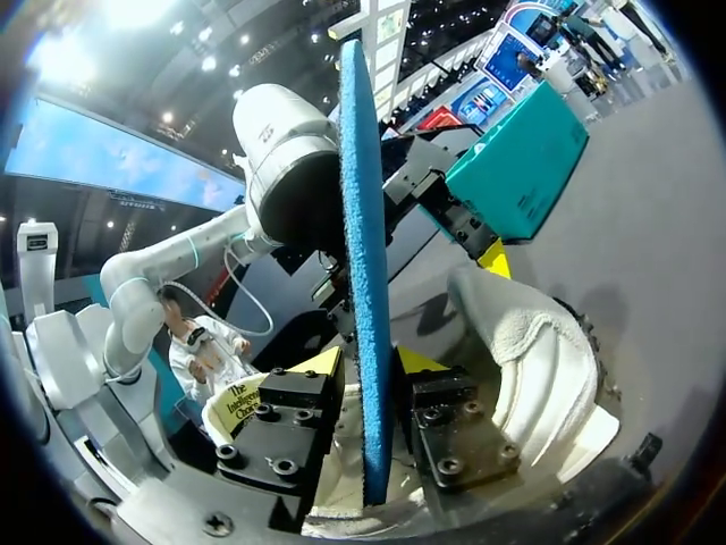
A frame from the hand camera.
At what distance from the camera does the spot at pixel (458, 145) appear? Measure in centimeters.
Approximately 248.2 centimeters.
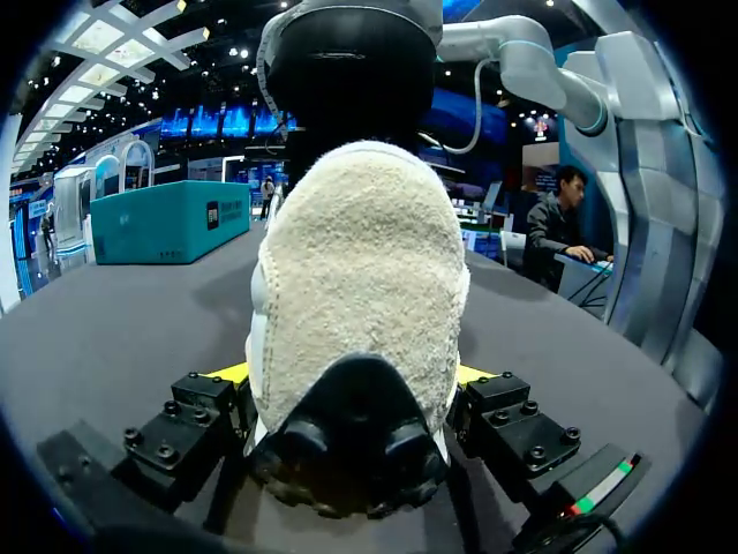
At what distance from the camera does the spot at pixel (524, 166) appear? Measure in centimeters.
Approximately 344.8 centimeters.
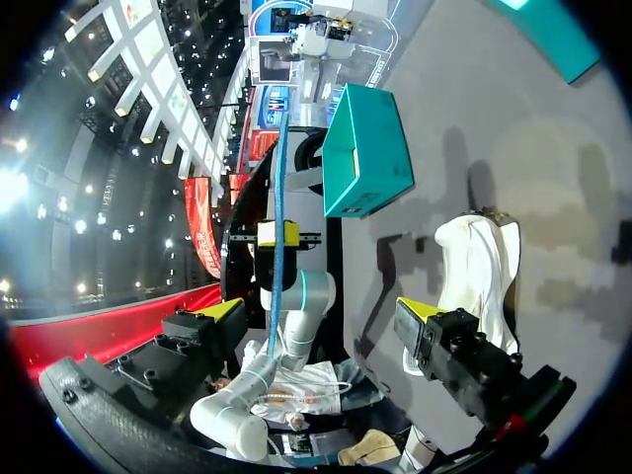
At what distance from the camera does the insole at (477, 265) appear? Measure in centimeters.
Approximately 18.0 centimeters.
